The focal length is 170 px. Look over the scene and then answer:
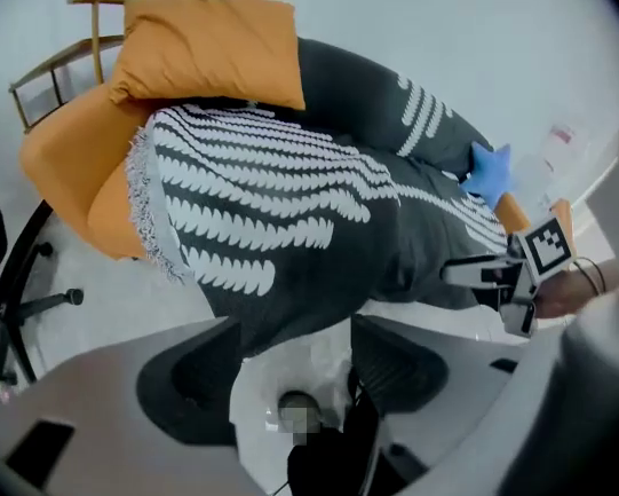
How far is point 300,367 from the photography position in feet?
1.578

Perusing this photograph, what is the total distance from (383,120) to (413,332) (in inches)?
28.22

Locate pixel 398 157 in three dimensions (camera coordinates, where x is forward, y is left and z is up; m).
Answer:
(0.578, -0.350, 0.341)

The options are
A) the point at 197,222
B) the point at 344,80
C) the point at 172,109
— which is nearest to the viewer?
the point at 197,222

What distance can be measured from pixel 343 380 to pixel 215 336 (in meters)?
0.600

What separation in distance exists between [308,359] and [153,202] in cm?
56.9

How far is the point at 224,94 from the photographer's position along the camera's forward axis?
0.955 ft

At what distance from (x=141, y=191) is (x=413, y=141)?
0.869 metres

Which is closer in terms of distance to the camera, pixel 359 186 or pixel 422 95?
pixel 359 186

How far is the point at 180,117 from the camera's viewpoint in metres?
0.293

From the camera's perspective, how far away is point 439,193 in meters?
0.489

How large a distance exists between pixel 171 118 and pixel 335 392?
88.5cm

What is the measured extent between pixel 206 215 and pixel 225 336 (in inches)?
8.13

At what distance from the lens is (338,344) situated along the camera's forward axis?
1.777ft

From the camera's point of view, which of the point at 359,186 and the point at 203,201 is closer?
the point at 203,201

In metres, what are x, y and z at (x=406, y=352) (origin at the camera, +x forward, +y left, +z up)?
(0.053, -0.035, -0.037)

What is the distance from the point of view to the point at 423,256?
352 millimetres

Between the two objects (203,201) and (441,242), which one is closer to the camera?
(203,201)

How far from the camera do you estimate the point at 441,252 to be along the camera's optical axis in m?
0.363

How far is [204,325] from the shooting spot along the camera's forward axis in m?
0.066

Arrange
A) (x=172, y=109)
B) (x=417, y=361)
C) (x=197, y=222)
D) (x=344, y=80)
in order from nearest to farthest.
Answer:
1. (x=417, y=361)
2. (x=197, y=222)
3. (x=172, y=109)
4. (x=344, y=80)

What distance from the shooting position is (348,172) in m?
0.354

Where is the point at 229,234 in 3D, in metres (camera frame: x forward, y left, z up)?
(0.226, 0.112, 0.018)
